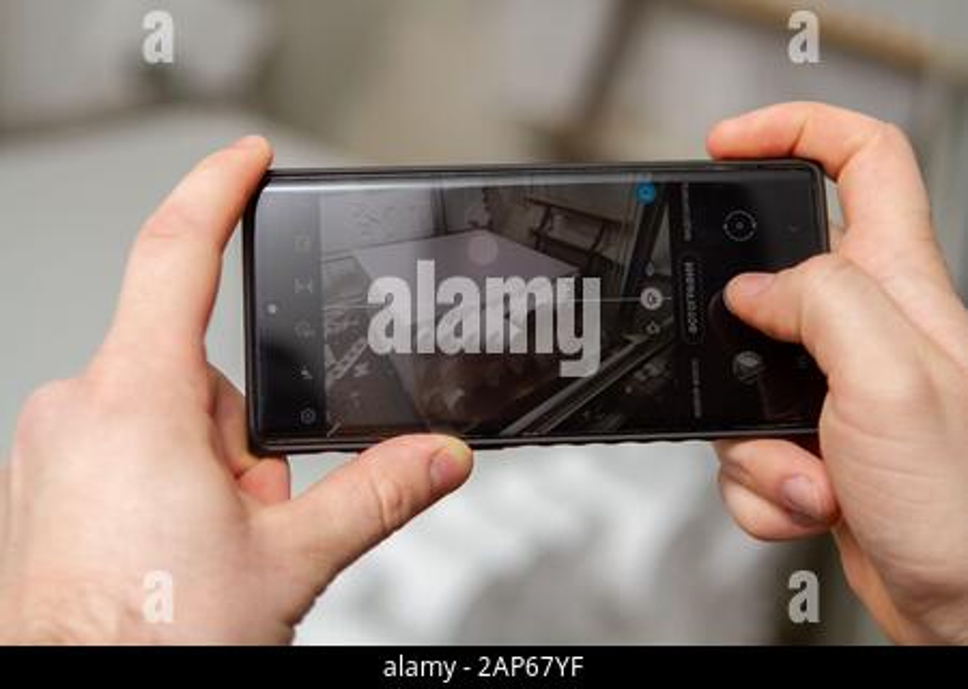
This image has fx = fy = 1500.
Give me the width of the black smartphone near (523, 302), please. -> approx. 7.7 centimetres
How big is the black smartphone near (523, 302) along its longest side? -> approx. 16.4 centimetres
